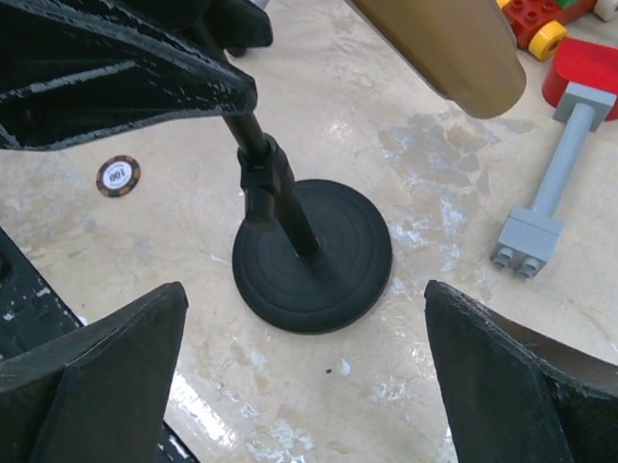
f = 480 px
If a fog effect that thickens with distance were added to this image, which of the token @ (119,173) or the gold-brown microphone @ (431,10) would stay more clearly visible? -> The gold-brown microphone.
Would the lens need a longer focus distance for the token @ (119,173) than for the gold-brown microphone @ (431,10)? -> Yes.
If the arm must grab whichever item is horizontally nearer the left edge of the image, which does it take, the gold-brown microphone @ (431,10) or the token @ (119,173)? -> The token.
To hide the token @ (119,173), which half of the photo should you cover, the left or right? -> Left.
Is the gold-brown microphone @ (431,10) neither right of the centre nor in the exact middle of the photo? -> No.
